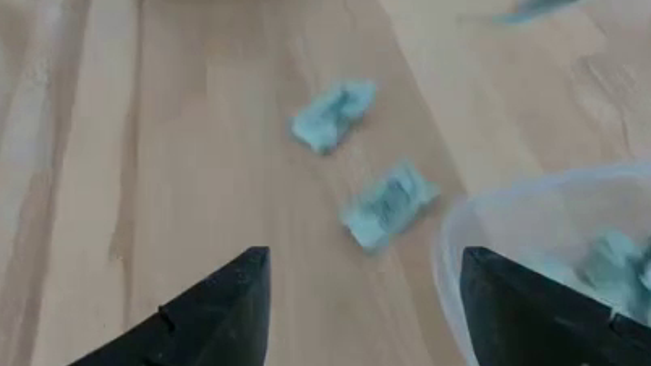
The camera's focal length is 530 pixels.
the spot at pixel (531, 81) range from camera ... 13 in.
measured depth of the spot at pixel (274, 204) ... 12 in.
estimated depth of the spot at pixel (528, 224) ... 11 in.
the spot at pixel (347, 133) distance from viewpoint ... 13 in.
